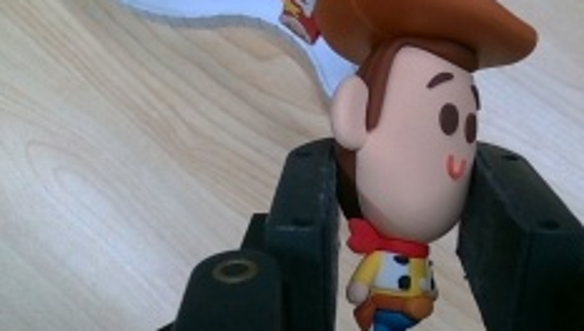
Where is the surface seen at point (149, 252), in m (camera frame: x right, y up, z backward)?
(-0.075, -0.046, -0.300)

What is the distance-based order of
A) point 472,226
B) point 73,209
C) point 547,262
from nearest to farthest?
point 547,262, point 472,226, point 73,209

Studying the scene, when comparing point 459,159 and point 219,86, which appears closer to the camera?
point 459,159

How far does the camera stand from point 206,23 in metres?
0.306

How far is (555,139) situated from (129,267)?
0.241m

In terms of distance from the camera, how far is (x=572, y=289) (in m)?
0.071

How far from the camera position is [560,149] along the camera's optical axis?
28.5 centimetres

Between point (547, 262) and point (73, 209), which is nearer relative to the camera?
point (547, 262)

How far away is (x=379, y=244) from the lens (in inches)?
3.63

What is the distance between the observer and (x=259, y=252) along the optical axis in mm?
77

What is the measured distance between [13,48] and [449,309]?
0.915ft

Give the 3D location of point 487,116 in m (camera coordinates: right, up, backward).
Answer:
(0.108, 0.027, -0.291)

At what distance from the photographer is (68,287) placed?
302mm

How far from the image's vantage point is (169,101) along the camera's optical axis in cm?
31.0

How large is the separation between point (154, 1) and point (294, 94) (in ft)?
0.295

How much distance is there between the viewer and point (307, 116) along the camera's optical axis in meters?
0.301

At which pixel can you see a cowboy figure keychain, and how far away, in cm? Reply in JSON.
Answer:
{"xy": [404, 156], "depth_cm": 8.9}
